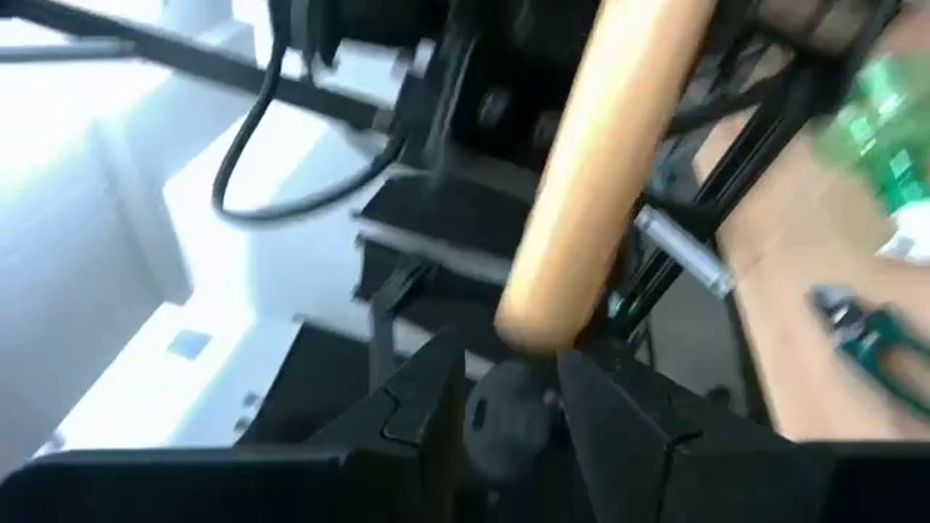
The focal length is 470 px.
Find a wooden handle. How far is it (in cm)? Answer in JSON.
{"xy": [603, 160], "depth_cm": 8.1}
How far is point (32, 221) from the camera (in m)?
2.451
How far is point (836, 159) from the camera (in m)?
0.396
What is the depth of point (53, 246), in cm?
259.1
